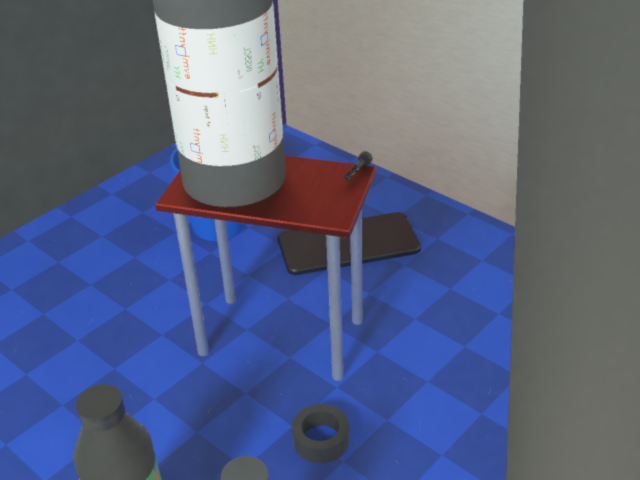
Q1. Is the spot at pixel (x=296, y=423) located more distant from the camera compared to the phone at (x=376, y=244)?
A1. nope

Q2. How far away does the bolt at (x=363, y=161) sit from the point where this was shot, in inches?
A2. 29.5

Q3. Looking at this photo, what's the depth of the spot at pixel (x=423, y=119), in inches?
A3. 114.2

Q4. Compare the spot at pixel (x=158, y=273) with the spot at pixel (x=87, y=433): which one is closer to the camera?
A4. spot at pixel (x=87, y=433)

